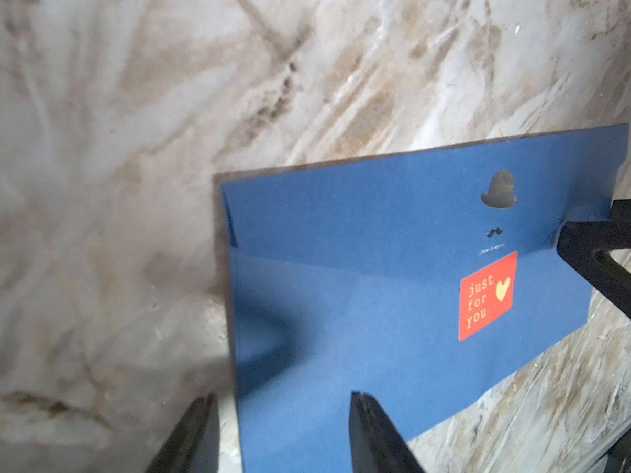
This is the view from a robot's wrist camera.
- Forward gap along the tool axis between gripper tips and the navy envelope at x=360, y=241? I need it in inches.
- It's 1.1 in.
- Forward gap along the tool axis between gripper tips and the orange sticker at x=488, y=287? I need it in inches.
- It's 2.1 in.
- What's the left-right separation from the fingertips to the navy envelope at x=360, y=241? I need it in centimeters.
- 2.2 cm to the right to line up with the navy envelope at x=360, y=241.
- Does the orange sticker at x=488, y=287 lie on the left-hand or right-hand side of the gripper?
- Right, judging by the image.
